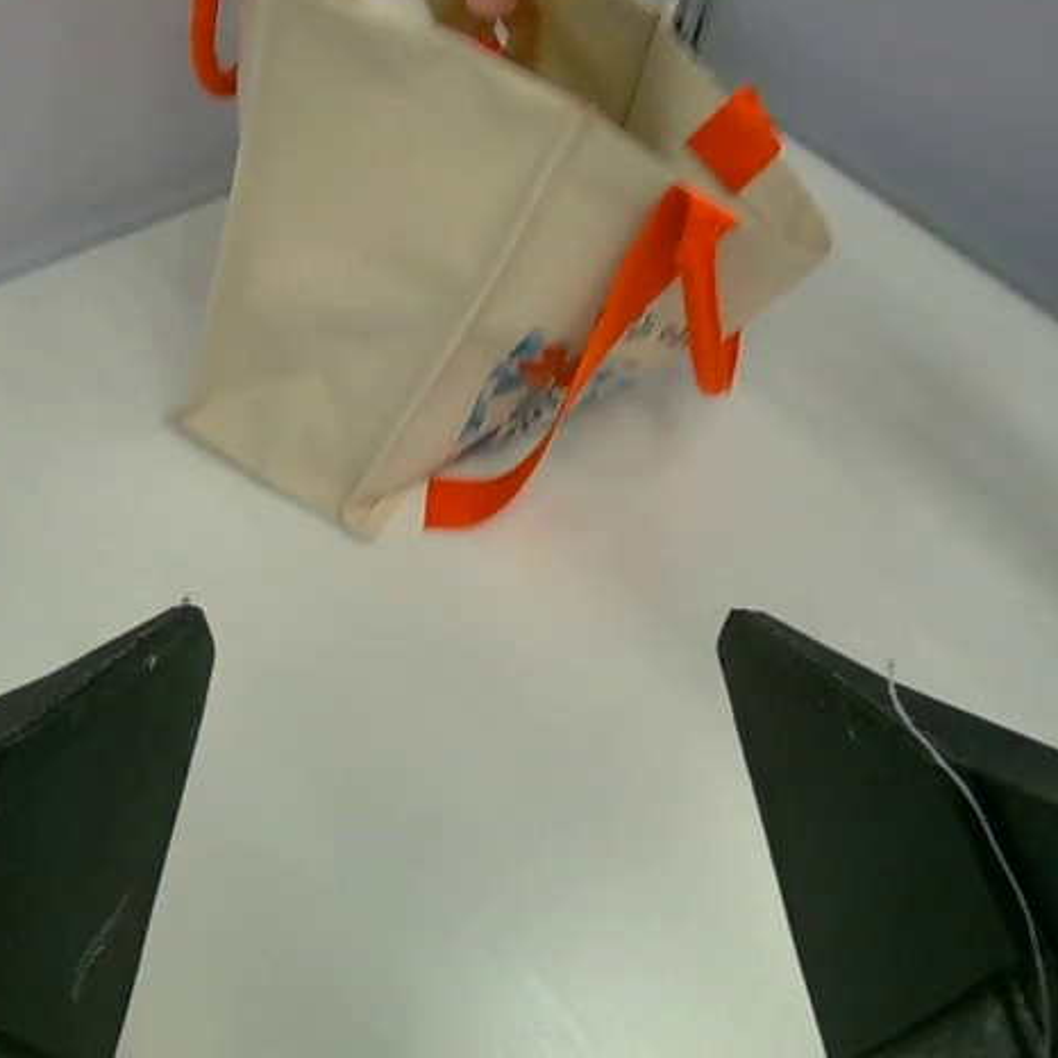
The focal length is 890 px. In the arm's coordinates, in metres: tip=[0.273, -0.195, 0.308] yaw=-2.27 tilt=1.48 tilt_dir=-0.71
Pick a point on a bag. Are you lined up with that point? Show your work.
Bag: pixel (441, 207)
Spot straight below the gripper: (412, 945)
Error right in the image ≈ -0.006 m (measured in the arm's xy plane; from this camera angle, the point appears right of the landing spot)
Error up in the image ≈ 0.281 m
Image right, in the arm's axes = (cos(yaw), sin(yaw)) = (cos(-2.27), sin(-2.27)) = (-0.644, -0.765)
Image up, in the arm's axes = (-sin(yaw), cos(yaw)) = (0.765, -0.644)
Move = error right × image right + error up × image up = -0.006 × (-0.644, -0.765) + 0.281 × (0.765, -0.644) = (0.219, -0.176) m
New position = tip + move = (0.273, -0.195) + (0.219, -0.176) = (0.492, -0.371) m
Distance to move = √(0.219² + (-0.176)²) = 0.281 m
Lined up (within 0.02 m)? 0.281 ≥ 0.02, so no
